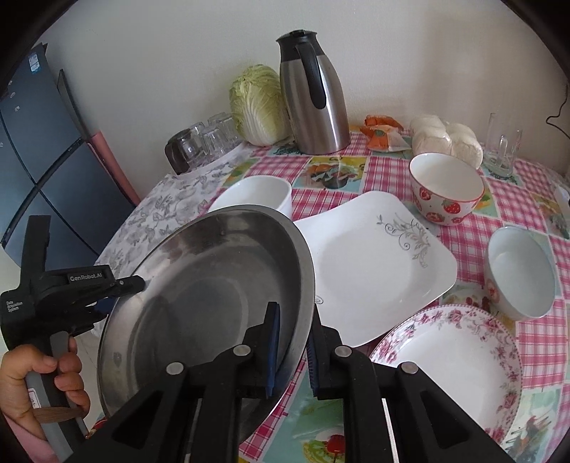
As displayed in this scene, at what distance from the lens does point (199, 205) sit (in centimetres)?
42.8

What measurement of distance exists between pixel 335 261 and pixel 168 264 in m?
0.194

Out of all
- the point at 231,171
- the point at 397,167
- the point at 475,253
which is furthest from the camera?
the point at 231,171

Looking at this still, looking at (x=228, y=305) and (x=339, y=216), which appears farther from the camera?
(x=339, y=216)

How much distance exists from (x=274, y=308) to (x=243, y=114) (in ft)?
1.573

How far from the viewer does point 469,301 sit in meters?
0.179

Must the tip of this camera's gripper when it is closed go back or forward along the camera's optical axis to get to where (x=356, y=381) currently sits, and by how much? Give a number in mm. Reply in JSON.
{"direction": "back", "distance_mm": 69}

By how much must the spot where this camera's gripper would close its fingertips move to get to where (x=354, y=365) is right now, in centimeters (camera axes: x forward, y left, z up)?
(-6.2, -2.2, -0.4)

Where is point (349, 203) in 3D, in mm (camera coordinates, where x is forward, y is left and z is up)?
(278, -80, 62)

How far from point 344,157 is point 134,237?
514 millimetres

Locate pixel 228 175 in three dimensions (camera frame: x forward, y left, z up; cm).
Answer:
(47.6, 14.0, 17.7)

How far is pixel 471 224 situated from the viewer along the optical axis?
233mm

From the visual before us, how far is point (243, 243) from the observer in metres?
0.199

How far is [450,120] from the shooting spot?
38.0cm

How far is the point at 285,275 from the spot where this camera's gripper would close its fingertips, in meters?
0.031

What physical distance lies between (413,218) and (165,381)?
0.280m

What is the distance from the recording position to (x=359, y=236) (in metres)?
0.267

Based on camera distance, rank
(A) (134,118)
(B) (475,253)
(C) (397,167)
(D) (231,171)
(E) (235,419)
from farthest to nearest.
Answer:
(A) (134,118)
(D) (231,171)
(C) (397,167)
(B) (475,253)
(E) (235,419)

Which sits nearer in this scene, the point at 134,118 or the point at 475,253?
the point at 475,253

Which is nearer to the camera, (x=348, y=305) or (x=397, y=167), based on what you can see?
(x=348, y=305)

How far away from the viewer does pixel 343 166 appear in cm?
38.0

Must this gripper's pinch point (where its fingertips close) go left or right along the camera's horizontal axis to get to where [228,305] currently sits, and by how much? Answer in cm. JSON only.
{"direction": "left", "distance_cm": 5.0}

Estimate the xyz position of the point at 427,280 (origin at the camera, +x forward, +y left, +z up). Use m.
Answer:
(0.194, -0.145, -0.031)

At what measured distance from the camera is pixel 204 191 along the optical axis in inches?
18.12

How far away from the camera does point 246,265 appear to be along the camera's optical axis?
186 mm

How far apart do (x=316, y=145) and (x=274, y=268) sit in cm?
35.1

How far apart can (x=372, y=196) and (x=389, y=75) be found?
0.397 meters
